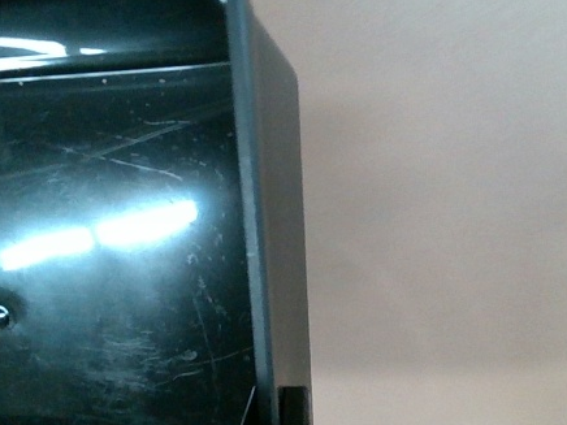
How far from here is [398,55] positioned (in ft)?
0.94

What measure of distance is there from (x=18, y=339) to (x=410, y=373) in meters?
0.25

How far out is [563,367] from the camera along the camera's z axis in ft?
1.10

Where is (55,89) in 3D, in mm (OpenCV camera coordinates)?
(-100, -54, 230)

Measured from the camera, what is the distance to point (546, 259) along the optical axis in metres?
0.31

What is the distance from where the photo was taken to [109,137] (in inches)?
9.07

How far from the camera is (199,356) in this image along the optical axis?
245 millimetres

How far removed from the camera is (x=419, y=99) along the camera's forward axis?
0.961ft

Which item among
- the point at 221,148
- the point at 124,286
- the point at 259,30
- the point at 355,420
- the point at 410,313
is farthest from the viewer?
the point at 355,420

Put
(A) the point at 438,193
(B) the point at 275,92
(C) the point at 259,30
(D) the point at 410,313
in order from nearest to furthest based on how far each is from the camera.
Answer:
(C) the point at 259,30 → (B) the point at 275,92 → (A) the point at 438,193 → (D) the point at 410,313

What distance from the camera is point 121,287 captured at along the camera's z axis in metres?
0.25

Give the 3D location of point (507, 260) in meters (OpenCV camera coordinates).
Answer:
(0.145, 0.031, 0.316)

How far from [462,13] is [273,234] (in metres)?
0.21

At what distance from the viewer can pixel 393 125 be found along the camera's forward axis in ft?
0.98

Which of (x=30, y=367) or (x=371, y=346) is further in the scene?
(x=371, y=346)

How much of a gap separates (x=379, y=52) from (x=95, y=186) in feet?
0.56

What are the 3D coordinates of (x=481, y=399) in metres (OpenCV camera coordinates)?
(0.144, 0.136, 0.351)

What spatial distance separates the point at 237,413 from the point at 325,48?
204 millimetres

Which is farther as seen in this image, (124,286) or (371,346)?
(371,346)

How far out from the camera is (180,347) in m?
0.25

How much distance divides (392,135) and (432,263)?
8.9 centimetres

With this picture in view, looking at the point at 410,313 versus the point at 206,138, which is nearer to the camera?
the point at 206,138

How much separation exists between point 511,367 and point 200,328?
9.00 inches
